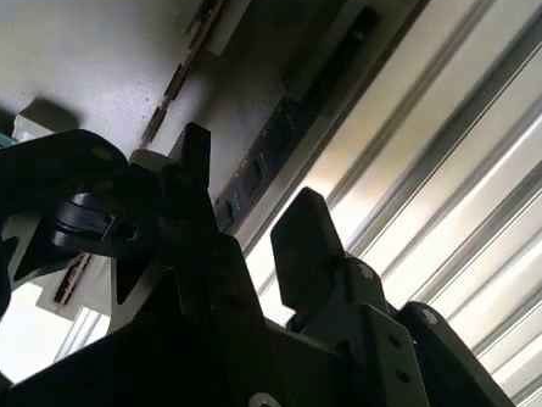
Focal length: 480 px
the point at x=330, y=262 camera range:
0.128 m
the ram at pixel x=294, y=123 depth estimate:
0.140 m
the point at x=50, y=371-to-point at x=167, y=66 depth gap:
0.086 m
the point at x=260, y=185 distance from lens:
0.147 m
